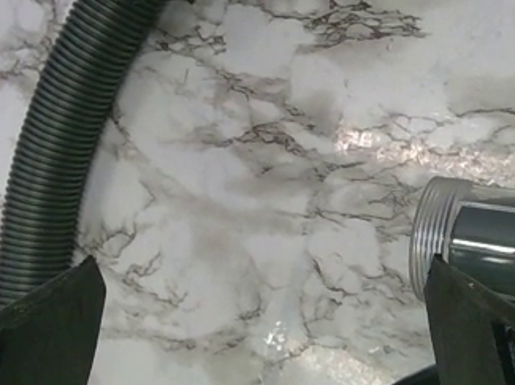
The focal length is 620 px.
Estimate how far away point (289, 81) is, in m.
0.36
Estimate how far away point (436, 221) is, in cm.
25.9
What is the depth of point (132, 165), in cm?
40.8
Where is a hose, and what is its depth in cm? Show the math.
Position in the image: (105, 29)
Edge pixels: (19, 134), (91, 159)
Size in pixels = √((91 - 19)² + (159 - 134)²) = 76 px
True size ≈ 4.7 cm
Distance from the camera = focal length · true size / size in pixels = 620 · 4.7 / 76 = 38.3 cm
